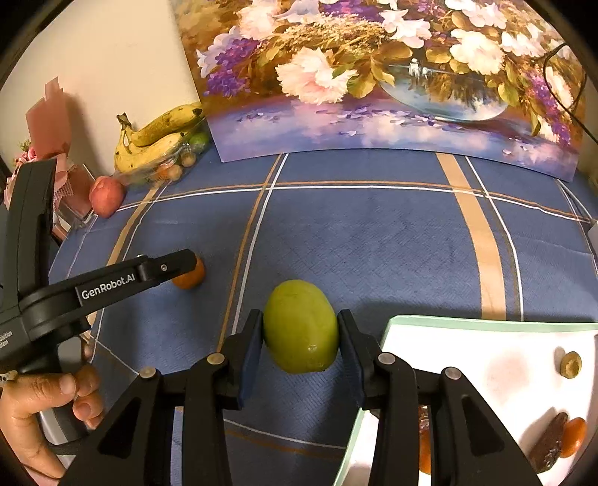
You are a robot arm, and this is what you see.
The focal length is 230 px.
Depth reading at the spot at (294, 260) (centimetres)? -> approximately 19 cm
Looking at this photo, is the spot at (442, 259) farther from the camera than the spot at (200, 300)? Write 1 for yes and 0 for no. -> 0
Calculate the distance from the spot at (442, 259) to the spot at (294, 260). In centimetres, please. -> approximately 12 cm
Find the distance between the spot at (364, 146) and the camera. In centimetres, please. -> approximately 25 cm
How far away from the viewer does the spot at (240, 173) sit (centimetres)? -> approximately 27 cm
Where along the depth axis is the spot at (424, 243), counting from the camera (centimetres)? -> approximately 16 cm
Measure the spot at (185, 340) to the spot at (240, 173), straight line. In centimetres, please. -> approximately 21 cm
